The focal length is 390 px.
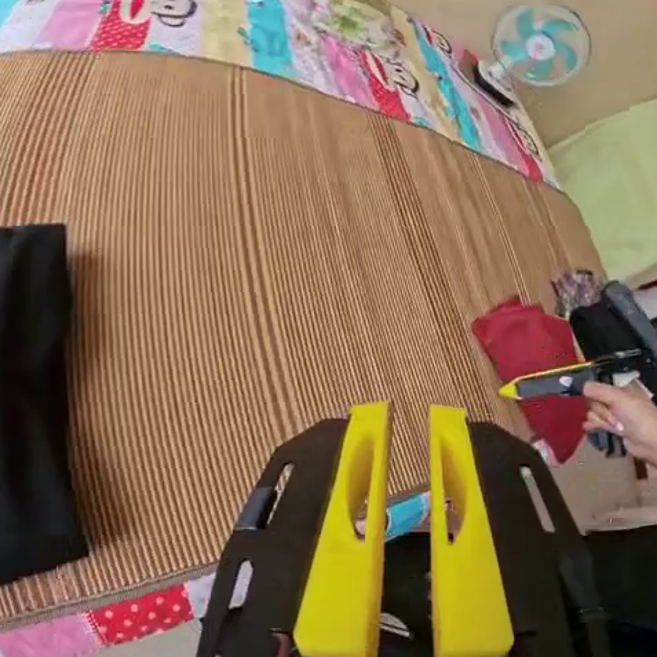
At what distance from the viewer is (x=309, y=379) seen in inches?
17.97

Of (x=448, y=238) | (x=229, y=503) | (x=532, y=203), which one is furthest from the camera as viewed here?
(x=532, y=203)

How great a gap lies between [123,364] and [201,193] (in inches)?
9.22

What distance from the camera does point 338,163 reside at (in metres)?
0.637

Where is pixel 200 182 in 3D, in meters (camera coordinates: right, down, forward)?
(-0.168, -0.190, 0.487)

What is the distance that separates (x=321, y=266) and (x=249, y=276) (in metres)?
0.104

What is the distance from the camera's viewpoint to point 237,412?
0.402 metres

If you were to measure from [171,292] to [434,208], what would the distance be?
0.511 m

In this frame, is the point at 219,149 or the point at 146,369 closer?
the point at 146,369

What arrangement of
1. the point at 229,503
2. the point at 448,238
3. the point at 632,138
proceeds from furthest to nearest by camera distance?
1. the point at 632,138
2. the point at 448,238
3. the point at 229,503

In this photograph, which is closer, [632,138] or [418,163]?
[418,163]

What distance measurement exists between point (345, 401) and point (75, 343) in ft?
1.001

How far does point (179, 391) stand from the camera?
1.258ft

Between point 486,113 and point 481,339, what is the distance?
0.873 meters

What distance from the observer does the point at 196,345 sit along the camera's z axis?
40.8 cm

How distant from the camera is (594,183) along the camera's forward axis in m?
1.642

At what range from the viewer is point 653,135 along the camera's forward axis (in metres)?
1.410

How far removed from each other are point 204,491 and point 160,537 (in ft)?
0.207

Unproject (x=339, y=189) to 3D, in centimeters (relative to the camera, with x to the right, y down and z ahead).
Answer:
(1.1, -22.2, 61.3)

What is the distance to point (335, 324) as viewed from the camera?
0.504 m

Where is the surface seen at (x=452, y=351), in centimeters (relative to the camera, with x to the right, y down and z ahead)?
(19.4, 3.3, 59.1)

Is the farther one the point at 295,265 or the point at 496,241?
the point at 496,241

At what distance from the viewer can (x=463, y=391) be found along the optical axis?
56.9cm
